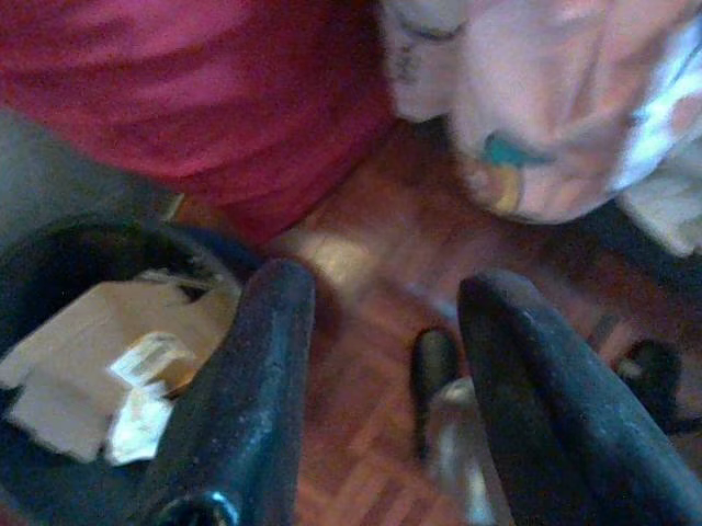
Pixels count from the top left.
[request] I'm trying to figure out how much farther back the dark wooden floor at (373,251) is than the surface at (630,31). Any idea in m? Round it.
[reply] 0.45 metres.
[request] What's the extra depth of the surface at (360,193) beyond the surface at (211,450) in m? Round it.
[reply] 0.58 metres.
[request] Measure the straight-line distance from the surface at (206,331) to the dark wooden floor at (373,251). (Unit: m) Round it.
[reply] 0.27 metres.
